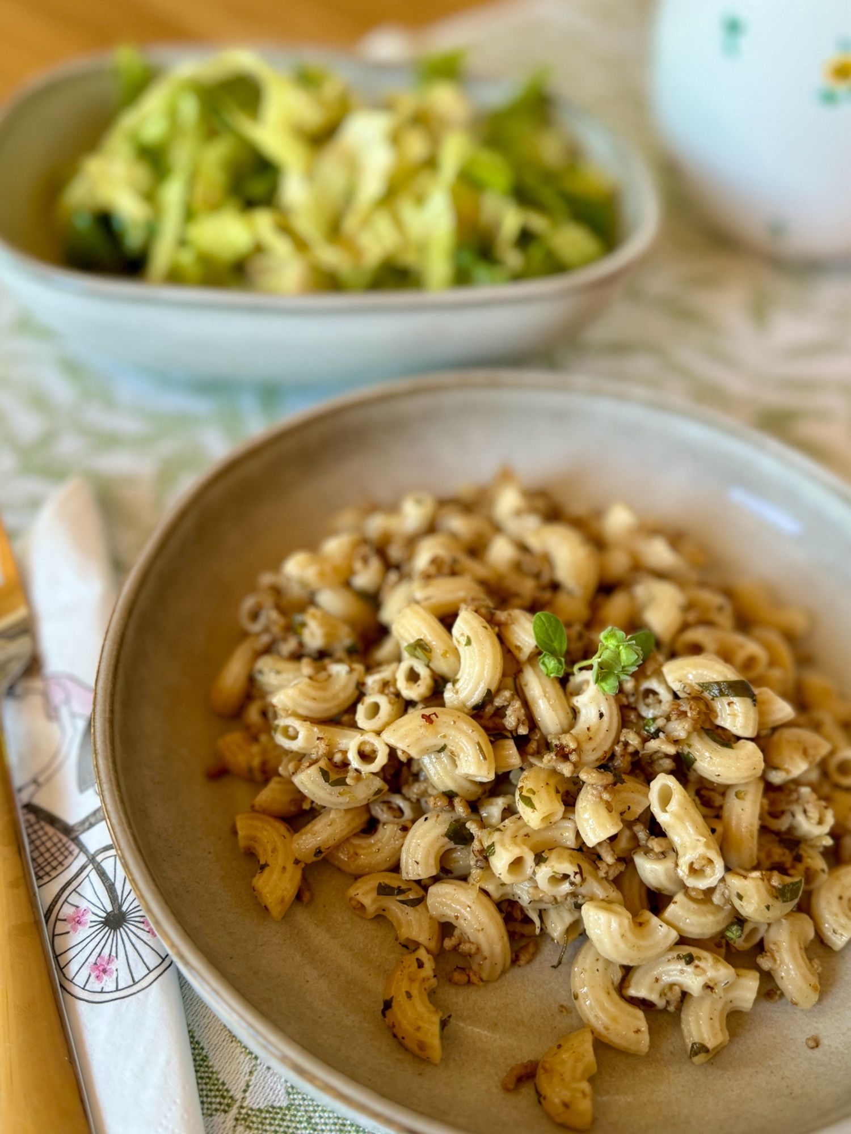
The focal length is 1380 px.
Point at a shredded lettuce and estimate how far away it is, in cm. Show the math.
Pixel: (330, 183)
Opposite edges: (71, 174), (616, 193)
Span in pixels = √((616 - 71)² + (193 - 174)²) = 545 px
Physical span ≈ 18.7 cm
Depth = focal length × physical span / span in pixels = 1380 × 18.7 / 545 = 47.4 cm
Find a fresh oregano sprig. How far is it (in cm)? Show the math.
Pixel: (617, 656)
Opposite edges: (591, 678), (649, 630)
Span in pixels = √((649 - 591)² + (678 - 630)²) = 75 px
Physical span ≈ 1.7 cm
Depth = focal length × physical span / span in pixels = 1380 × 1.7 / 75 = 31.3 cm
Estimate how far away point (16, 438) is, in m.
0.445
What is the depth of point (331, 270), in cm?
46.1
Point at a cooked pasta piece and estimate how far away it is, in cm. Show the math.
Pixel: (413, 1006)
Opposite edges: (407, 955), (421, 1058)
Span in pixels = √((421 - 407)² + (1058 - 955)²) = 104 px
Physical span ≈ 2.3 cm
Depth = focal length × physical span / span in pixels = 1380 × 2.3 / 104 = 30.5 cm
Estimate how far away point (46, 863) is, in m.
0.334
